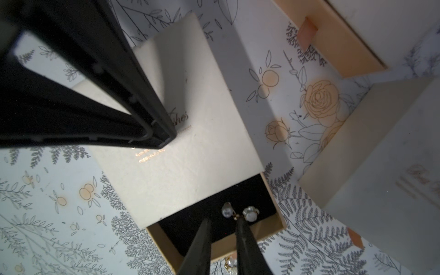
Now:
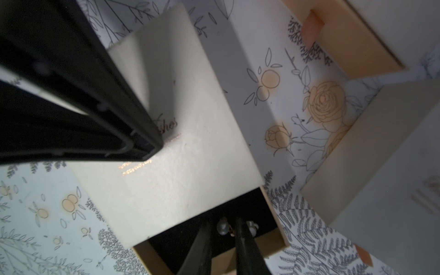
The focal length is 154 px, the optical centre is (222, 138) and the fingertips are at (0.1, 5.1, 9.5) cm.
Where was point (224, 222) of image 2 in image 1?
[228, 207]
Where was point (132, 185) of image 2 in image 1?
[148, 171]
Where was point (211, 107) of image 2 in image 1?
[218, 102]
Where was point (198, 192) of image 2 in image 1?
[206, 178]
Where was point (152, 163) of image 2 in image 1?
[165, 151]
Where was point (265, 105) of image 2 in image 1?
[266, 102]
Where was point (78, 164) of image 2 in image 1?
[102, 151]
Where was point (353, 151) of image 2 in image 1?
[345, 144]
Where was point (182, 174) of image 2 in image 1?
[192, 161]
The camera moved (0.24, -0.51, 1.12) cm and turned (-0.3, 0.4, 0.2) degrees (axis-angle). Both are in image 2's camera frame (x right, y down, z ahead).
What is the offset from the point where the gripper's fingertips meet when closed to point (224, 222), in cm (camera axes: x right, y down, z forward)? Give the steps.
Match in image 1: (228, 207)
Lens distortion: small
With the camera's turn undone = (228, 207) rotated by (0.3, -0.4, -0.2) degrees = (227, 206)
Parallax in y = 206 - 222 = -16 px
Pixels from centre = 206 - 138 = 68 px
Depth = (focal length * move down - pixels from centre * move ahead) / parallax = (154 * (-0.51) - 68 * 1.12) / (-16) = (-78.54 - 76.16) / (-16) = -154.7 / (-16) = 9.7 cm
Right of the camera ~ 0.1 cm
Down from the camera ~ 4.9 cm
From the fingertips = (right, down, depth) - fingertips = (0.1, 4.9, 9.7) - (0.1, 5.1, 9.5) = (0.0, -0.2, 0.2) cm
If I closed now, would that point be between the fingertips? yes
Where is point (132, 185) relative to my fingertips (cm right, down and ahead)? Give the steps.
Match in image 1: (148, 171)
Lens distortion: small
With the camera's turn undone = (148, 171) rotated by (0.3, -0.4, -0.2) degrees = (147, 171)
Parallax in x = 147 - 132 = 15 px
Pixels from centre = 147 - 222 = -75 px
Depth = (focal length * move right - pixels from centre * move ahead) / parallax = (154 * 0.24 - (-75) * 1.12) / 15 = (36.96 - (-84)) / 15 = 120.96 / 15 = 8.1 cm
Right of the camera ~ -4.7 cm
Down from the camera ~ 2.3 cm
From the fingertips = (right, down, depth) - fingertips = (-4.7, 2.3, 8.1) - (0.1, 5.1, 9.5) = (-4.8, -2.8, -1.4) cm
If I closed now, would that point be between the fingertips? no
